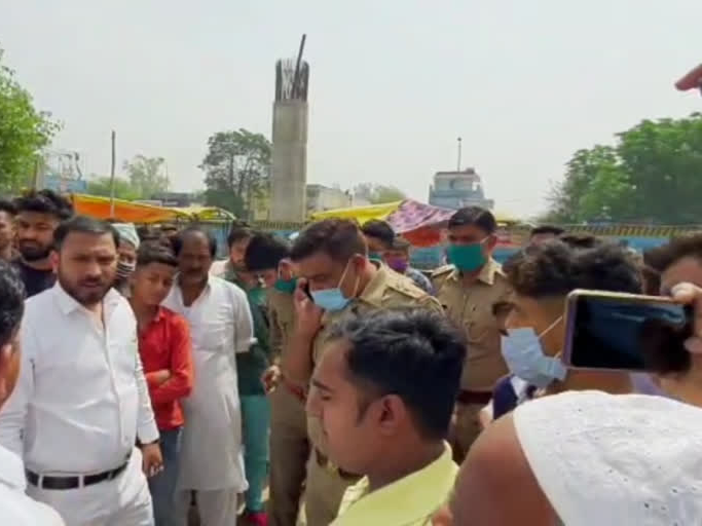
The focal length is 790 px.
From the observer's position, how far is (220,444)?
407 centimetres

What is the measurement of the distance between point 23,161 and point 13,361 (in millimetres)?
17456

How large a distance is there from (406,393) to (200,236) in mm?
2812

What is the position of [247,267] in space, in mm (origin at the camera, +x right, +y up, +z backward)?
(-645, -29, -4890)

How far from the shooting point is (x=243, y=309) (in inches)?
170

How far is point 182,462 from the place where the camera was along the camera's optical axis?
407 centimetres

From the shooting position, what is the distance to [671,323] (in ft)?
4.19

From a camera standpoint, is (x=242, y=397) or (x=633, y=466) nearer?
(x=633, y=466)

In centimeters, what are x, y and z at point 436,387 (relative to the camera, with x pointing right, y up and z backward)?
(18, -27, -168)

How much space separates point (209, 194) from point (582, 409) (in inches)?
2205

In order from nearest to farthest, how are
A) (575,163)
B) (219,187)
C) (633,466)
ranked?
(633,466) → (575,163) → (219,187)

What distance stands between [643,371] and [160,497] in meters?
3.00

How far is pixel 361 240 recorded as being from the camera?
10.2 ft

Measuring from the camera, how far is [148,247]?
3.93m

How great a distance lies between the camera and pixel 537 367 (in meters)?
2.33

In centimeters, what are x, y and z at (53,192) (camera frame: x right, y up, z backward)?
(-166, 39, -437)

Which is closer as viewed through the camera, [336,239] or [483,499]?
[483,499]

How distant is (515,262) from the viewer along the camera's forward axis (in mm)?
2384

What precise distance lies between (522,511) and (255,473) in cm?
420

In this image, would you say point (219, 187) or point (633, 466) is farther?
point (219, 187)

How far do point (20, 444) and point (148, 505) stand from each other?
0.58 metres

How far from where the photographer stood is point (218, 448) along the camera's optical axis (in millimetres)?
4061

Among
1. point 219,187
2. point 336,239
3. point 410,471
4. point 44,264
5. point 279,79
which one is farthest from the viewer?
point 219,187
